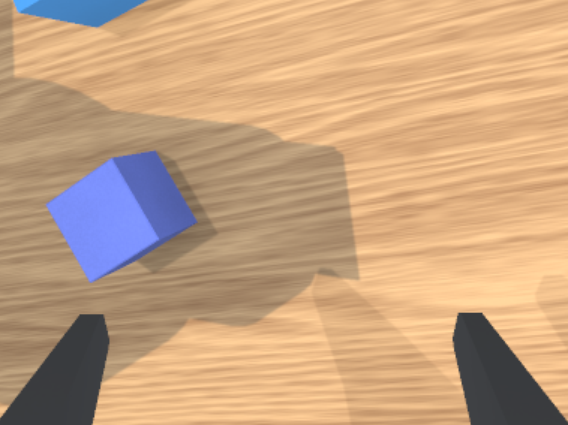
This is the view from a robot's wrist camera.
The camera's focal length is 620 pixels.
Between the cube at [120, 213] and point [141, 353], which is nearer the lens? the cube at [120, 213]
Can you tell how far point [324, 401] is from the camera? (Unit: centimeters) about 19.9 cm
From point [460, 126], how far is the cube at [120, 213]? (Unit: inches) about 3.9 in
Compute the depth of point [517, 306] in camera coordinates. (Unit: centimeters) about 17.8 cm
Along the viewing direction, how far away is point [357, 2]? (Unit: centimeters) about 17.5 cm
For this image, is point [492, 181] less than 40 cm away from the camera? yes
